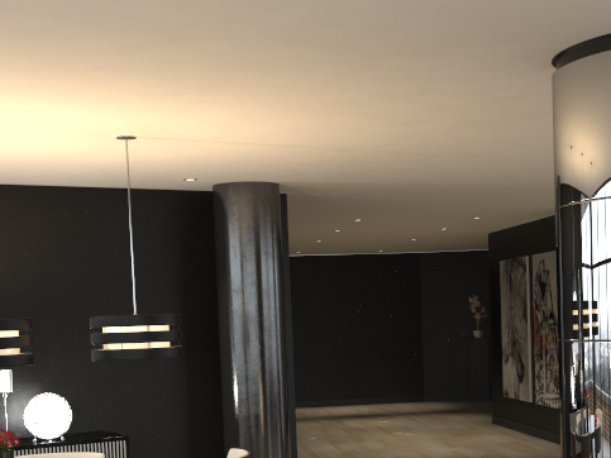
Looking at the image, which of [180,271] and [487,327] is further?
[487,327]

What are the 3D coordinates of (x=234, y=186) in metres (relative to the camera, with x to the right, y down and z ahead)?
(-0.57, -0.33, 9.21)

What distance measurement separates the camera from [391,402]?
2013cm

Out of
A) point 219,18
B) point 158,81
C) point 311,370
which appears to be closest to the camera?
point 219,18

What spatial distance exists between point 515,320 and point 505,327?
0.47 metres

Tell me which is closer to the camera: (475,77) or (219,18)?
(219,18)

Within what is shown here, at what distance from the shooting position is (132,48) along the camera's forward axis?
15.5 ft

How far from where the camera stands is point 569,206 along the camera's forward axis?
4.83m

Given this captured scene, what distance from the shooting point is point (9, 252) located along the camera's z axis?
8.90m

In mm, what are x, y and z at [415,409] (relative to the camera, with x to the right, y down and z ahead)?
(1864, 3044, 18710)

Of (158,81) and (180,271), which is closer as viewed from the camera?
(158,81)

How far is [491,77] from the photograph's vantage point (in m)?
5.44

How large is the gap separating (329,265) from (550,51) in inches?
606

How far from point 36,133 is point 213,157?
146 cm

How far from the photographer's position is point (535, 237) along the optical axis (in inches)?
548

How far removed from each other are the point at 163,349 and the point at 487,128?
237 centimetres

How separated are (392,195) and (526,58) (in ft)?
18.1

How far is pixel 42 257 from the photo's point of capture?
9013mm

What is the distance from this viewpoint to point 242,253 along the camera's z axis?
916 cm

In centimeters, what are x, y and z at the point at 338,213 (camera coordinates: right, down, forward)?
(36, -16, 1220)

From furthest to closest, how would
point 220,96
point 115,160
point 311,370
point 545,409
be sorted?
1. point 311,370
2. point 545,409
3. point 115,160
4. point 220,96

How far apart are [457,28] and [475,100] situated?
1527mm

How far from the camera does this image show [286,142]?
7245 mm
